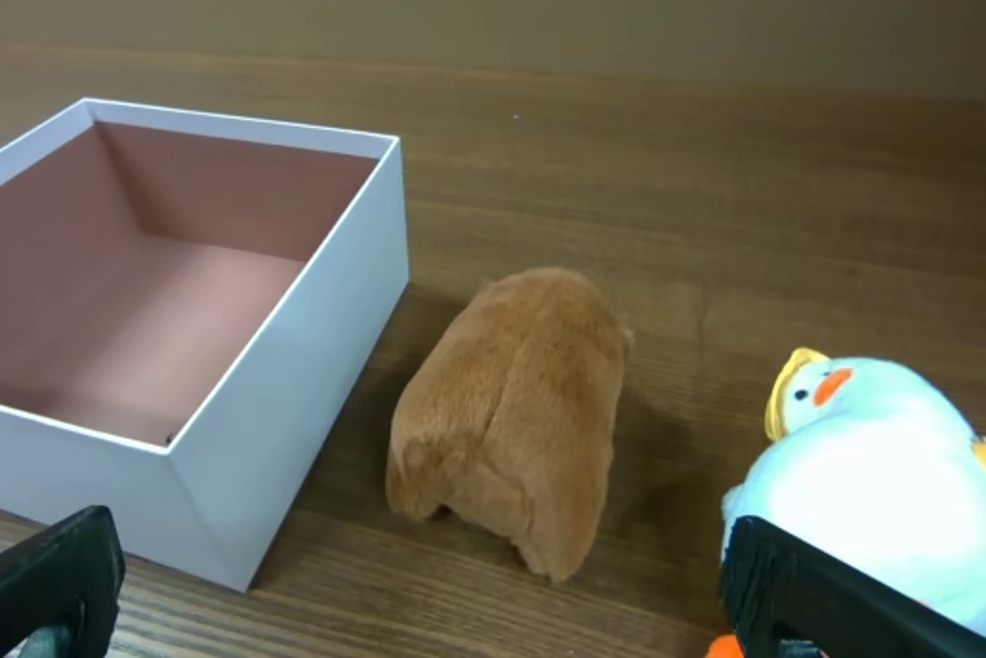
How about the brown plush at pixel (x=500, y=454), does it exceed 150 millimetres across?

No.

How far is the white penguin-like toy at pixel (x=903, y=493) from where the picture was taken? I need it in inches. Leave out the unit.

6.5

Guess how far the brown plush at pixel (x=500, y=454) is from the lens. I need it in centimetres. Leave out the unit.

19.7

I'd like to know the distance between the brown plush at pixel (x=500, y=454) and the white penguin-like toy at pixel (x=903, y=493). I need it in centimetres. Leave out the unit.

11.0

